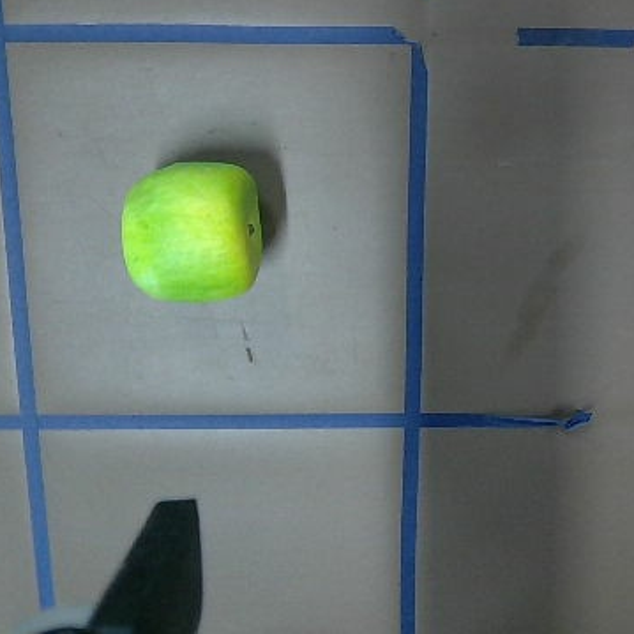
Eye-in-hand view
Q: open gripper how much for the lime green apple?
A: ~7.4 cm.
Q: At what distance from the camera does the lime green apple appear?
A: ~41.3 cm.
